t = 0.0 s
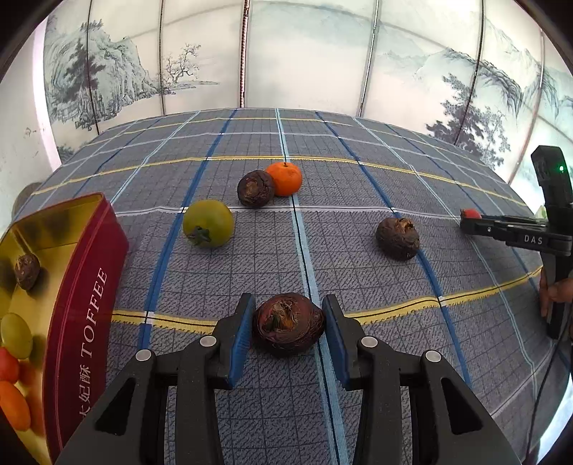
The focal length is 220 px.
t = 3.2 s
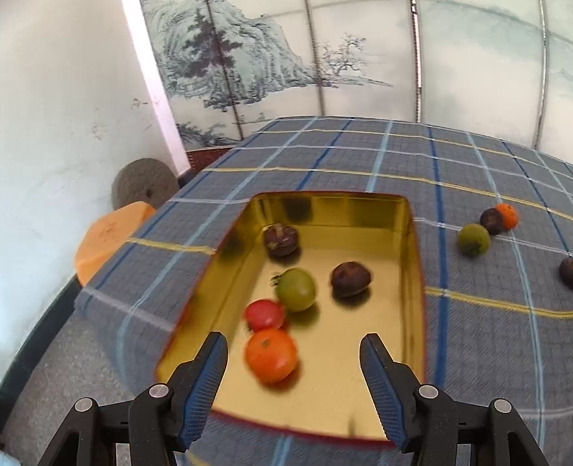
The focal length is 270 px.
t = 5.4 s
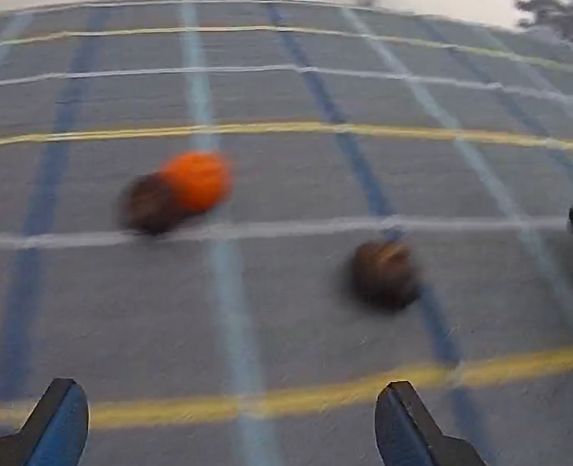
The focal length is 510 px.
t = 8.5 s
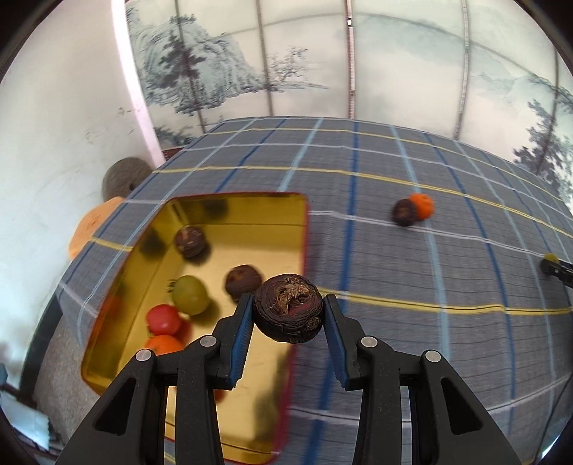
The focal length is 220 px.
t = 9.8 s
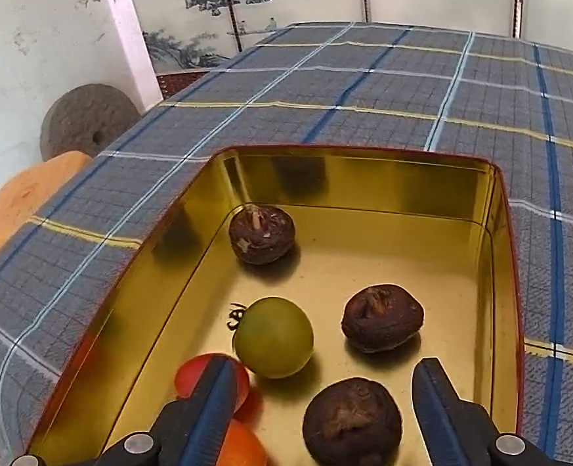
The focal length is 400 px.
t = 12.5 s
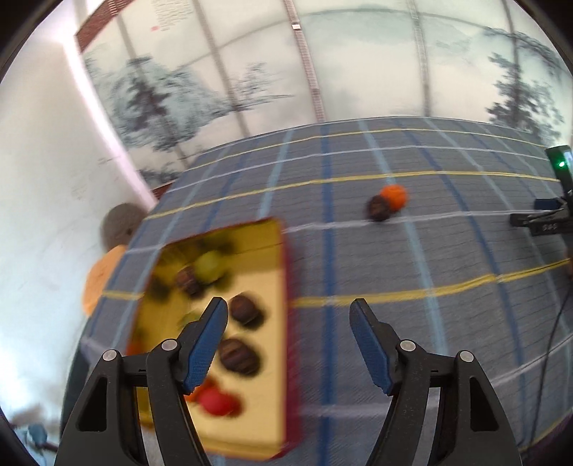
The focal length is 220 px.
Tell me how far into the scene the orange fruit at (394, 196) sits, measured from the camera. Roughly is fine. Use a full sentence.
Along the camera's viewing axis, the orange fruit at (394, 196) is 0.25m out.

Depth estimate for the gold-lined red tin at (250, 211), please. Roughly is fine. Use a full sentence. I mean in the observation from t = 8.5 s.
The z-distance from the camera to the gold-lined red tin at (250, 211) is 0.24m.

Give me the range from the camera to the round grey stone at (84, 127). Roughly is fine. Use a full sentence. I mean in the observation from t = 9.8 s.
The z-distance from the camera to the round grey stone at (84, 127) is 1.40m.

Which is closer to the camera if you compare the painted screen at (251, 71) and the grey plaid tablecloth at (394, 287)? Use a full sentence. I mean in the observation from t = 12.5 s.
Weighing the painted screen at (251, 71) against the grey plaid tablecloth at (394, 287) for camera distance, the nearer is the grey plaid tablecloth.

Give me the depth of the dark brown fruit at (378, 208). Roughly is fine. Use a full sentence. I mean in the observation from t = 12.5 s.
The camera is separated from the dark brown fruit at (378, 208) by 0.25m.

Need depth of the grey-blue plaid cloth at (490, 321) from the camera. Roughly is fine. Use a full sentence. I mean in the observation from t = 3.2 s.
The camera is separated from the grey-blue plaid cloth at (490, 321) by 0.18m.

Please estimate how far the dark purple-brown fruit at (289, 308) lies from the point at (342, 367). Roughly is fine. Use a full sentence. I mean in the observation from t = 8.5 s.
The direct distance between the dark purple-brown fruit at (289, 308) and the point at (342, 367) works out to 0.04m.

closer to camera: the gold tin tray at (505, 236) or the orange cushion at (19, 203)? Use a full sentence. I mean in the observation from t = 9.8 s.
Of the gold tin tray at (505, 236) and the orange cushion at (19, 203), the one in front from the camera's view is the gold tin tray.

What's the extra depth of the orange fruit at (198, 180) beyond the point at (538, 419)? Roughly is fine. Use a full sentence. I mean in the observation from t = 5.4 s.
Subtracting the depth of the point at (538, 419) from that of the orange fruit at (198, 180) gives 0.06m.

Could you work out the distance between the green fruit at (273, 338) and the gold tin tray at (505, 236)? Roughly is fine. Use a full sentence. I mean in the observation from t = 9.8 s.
The gold tin tray at (505, 236) lies at a distance from the green fruit at (273, 338) of about 0.12m.

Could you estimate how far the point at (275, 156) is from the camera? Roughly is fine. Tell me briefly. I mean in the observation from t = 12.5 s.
The camera is separated from the point at (275, 156) by 0.48m.

